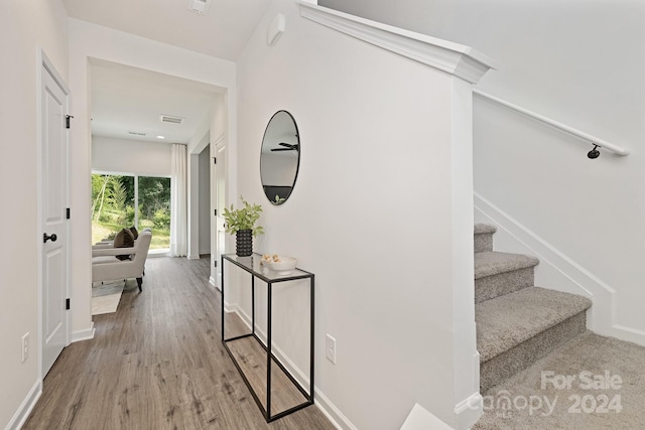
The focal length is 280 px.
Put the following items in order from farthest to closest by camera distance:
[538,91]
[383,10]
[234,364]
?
[383,10]
[234,364]
[538,91]

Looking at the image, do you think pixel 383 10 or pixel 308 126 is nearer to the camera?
pixel 308 126

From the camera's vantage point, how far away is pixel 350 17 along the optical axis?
4.55 feet

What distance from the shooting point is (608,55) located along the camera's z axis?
4.91 feet

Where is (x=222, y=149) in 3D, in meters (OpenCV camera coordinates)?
(-1.42, -0.93, 3.96)

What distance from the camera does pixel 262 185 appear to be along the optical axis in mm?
2529

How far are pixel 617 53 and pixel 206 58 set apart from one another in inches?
137

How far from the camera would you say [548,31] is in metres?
1.73

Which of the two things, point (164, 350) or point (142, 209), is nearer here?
point (164, 350)

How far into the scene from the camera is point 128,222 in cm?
700

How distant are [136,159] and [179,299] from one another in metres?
4.75

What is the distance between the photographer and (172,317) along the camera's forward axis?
307cm

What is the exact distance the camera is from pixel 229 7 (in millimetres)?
2434

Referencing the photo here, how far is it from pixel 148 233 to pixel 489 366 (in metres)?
4.67

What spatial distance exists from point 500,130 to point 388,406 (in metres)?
1.95

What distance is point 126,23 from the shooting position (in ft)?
8.63

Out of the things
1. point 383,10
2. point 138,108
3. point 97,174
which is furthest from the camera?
point 97,174

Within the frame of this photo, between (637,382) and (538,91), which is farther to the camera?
(538,91)

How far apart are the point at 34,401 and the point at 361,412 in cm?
194

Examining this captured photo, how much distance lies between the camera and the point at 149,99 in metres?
4.32

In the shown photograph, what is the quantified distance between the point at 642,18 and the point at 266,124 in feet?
7.72

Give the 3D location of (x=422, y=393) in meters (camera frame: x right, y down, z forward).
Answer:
(0.38, 0.68, 1.06)

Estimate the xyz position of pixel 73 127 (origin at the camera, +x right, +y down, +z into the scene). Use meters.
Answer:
(-2.25, -0.79, 2.51)
